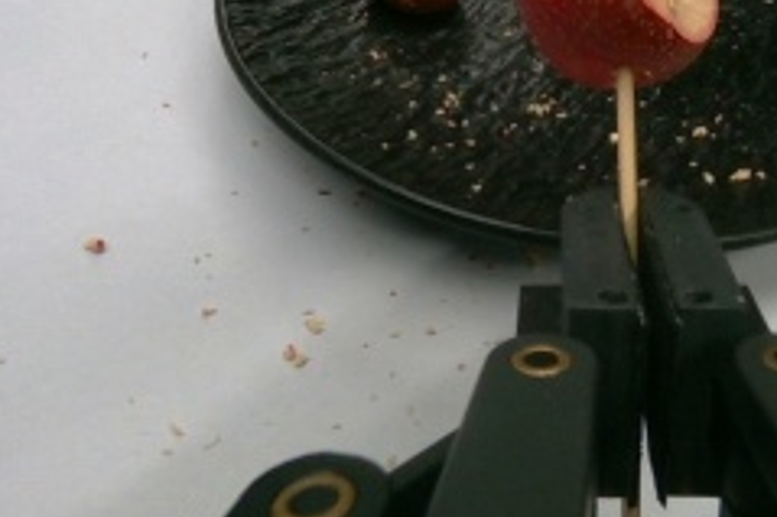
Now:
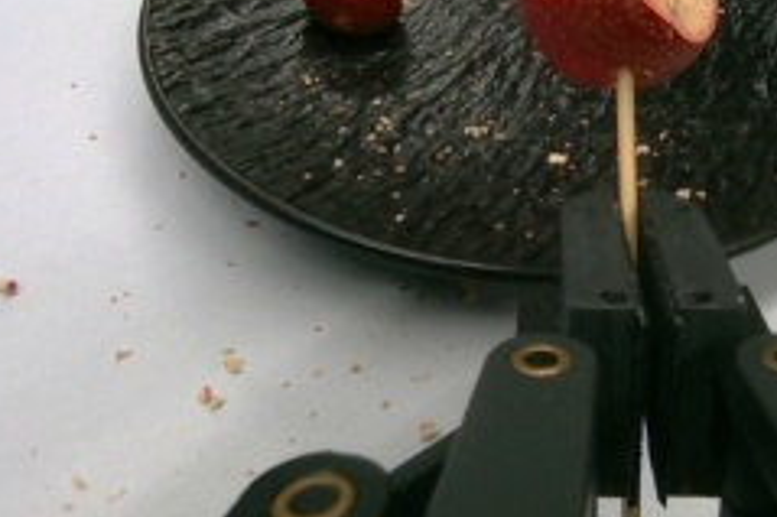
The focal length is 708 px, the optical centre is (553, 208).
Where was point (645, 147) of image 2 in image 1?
[703, 130]
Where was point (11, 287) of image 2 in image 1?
[100, 246]
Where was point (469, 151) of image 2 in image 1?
[534, 128]
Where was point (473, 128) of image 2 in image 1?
[535, 106]
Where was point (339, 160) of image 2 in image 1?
[413, 132]
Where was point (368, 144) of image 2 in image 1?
[438, 118]
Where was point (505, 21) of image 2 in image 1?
hidden
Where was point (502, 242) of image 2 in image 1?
hidden
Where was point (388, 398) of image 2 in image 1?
[464, 360]
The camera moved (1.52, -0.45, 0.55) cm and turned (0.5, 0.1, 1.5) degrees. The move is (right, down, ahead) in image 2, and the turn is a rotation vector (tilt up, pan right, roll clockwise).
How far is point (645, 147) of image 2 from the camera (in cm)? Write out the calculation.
In image 1: (703, 130)
Lens distortion: small
With the camera's turn undone = (703, 130) rotated by (-0.5, -0.1, -1.5) degrees = (700, 132)
Shift in x = 700 - 645 = 55 px
Pixels from centre = 700 - 553 = 147 px
Depth = (focal length × move right - pixels from centre × move ahead) / shift = (708 × 1.52 - 147 × 0.55) / 55 = (1076.16 - 80.85) / 55 = 995.31 / 55 = 18.1 cm
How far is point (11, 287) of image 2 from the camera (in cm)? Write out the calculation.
In image 1: (100, 246)
Lens distortion: small
With the camera's turn undone = (100, 246) rotated by (-0.5, -0.1, -1.5) degrees = (99, 264)
Shift in x = 99 - 11 = 88 px
Pixels from centre = 99 - 553 = -454 px
Depth = (focal length × move right - pixels from centre × move ahead) / shift = (708 × 1.52 - (-454) × 0.55) / 88 = (1076.16 - (-249.7)) / 88 = 1325.86 / 88 = 15.1 cm
